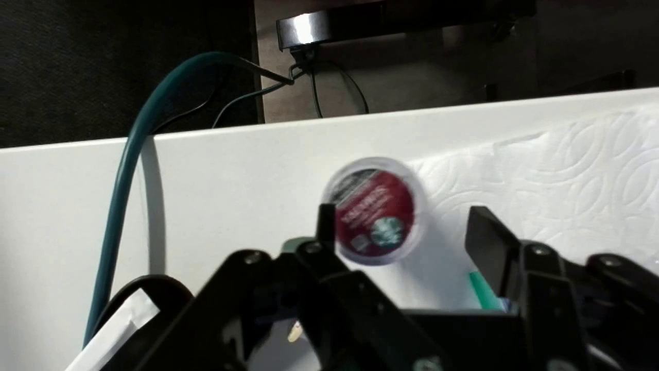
From the viewpoint of this photo, the point at (61, 149) is 0.23 m away.
The point at (228, 325) has a depth from the camera of 0.09 m.
From the camera's viewpoint, the closer of the point at (59, 33) and the point at (361, 277) is the point at (361, 277).
The depth of the point at (258, 26) is 1.05 m.
